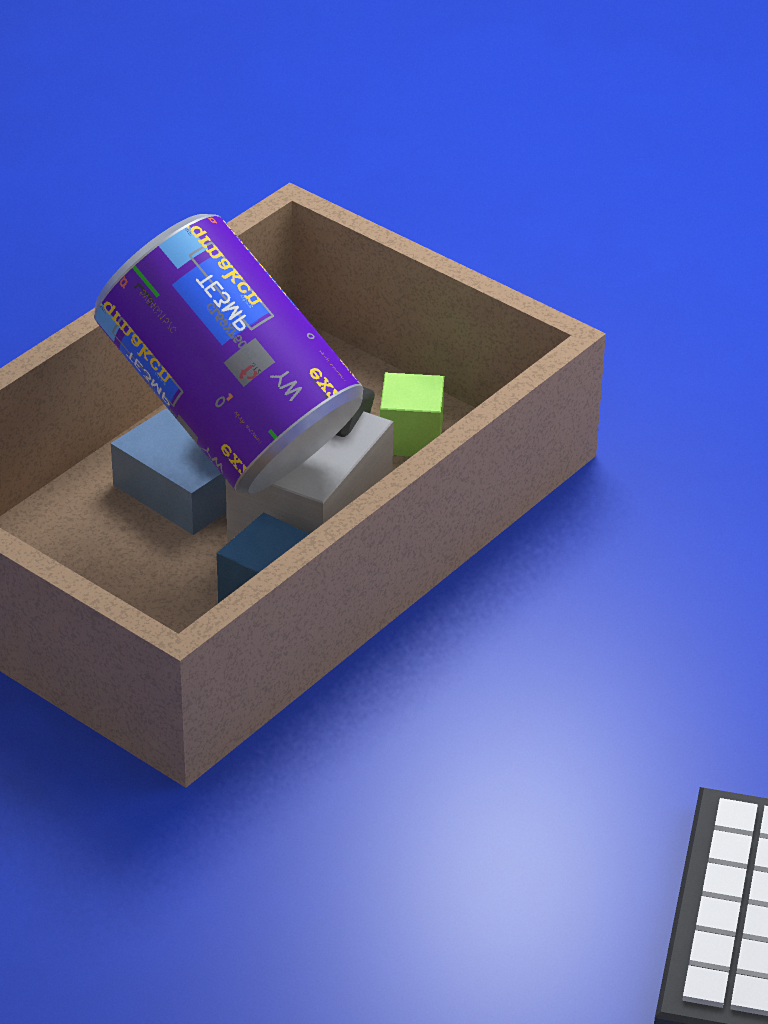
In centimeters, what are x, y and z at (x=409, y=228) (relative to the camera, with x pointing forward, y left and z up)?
(154.9, -1.4, 15.5)

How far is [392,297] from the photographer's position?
1.421 m

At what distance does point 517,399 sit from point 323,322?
0.188m

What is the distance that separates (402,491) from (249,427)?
0.248ft

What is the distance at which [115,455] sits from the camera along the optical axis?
53.44 inches

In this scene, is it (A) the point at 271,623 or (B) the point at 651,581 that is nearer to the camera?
(A) the point at 271,623

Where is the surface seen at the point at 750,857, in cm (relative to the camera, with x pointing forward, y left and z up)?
(117.4, -15.2, -14.4)

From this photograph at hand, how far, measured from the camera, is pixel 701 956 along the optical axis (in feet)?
3.703

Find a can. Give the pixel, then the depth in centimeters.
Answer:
(227, 352), 124.0 centimeters

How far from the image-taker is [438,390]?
54.51 inches

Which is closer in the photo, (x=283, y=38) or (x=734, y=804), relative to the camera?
(x=734, y=804)

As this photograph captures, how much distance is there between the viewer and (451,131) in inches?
63.96

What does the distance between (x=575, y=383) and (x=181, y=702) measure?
27.7cm

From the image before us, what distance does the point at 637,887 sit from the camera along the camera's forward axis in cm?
117.9

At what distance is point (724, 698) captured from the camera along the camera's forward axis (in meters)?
1.267

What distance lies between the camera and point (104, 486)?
1.371 meters

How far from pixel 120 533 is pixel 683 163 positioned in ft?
1.456
